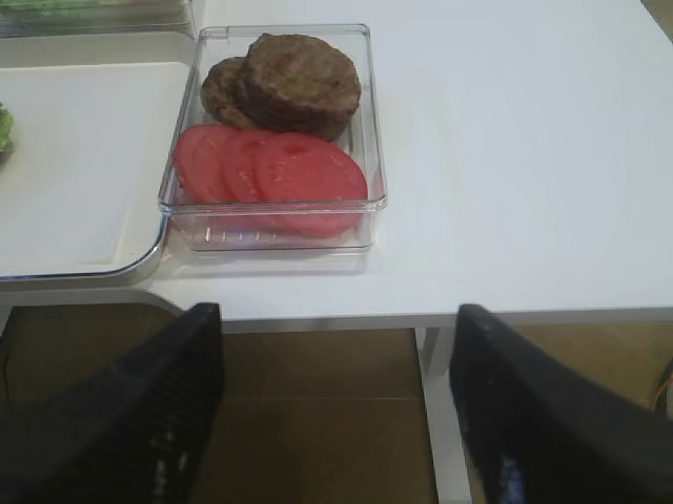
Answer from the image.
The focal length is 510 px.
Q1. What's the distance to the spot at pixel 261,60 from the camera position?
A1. 369 millimetres

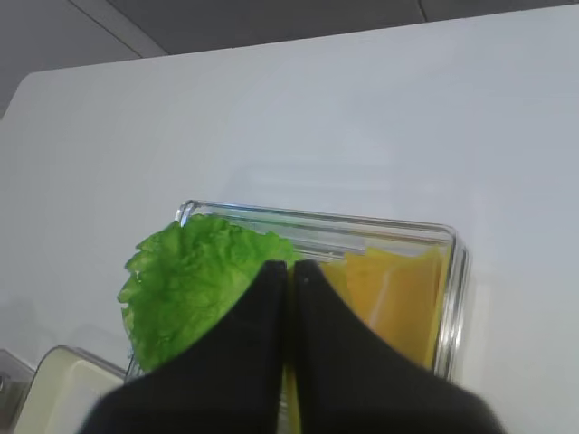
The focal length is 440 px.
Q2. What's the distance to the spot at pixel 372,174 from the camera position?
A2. 332 millimetres

